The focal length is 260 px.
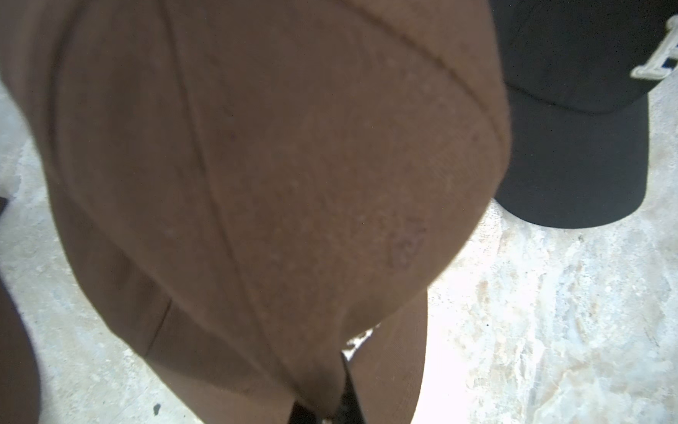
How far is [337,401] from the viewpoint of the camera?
2.66 inches

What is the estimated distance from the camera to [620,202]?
0.697 feet

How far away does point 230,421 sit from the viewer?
0.541 ft

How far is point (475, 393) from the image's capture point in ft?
0.663

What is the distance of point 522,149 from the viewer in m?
0.199

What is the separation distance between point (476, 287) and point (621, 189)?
0.134 m

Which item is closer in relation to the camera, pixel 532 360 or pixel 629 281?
pixel 532 360

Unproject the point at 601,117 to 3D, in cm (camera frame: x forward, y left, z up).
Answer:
(19.6, -18.9, 6.4)

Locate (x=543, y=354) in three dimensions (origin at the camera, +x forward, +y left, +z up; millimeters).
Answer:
(214, -165, -108)

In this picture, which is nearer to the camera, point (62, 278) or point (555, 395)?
point (62, 278)

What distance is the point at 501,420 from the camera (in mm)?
204

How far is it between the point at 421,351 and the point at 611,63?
0.719 feet

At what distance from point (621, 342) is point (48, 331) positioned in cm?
43.6

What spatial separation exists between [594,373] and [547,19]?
25.7cm

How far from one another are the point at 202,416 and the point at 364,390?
109 millimetres

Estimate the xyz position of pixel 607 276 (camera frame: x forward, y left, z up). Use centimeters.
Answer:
(23.0, -22.9, -5.2)

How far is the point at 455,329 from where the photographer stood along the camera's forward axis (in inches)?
8.01

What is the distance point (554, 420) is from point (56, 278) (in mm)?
381

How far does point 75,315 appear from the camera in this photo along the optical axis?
161mm

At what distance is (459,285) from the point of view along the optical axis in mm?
207

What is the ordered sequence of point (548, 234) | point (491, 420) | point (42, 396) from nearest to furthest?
1. point (42, 396)
2. point (491, 420)
3. point (548, 234)

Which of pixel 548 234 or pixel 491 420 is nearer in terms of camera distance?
pixel 491 420

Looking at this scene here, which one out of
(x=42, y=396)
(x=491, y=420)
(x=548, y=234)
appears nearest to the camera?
(x=42, y=396)
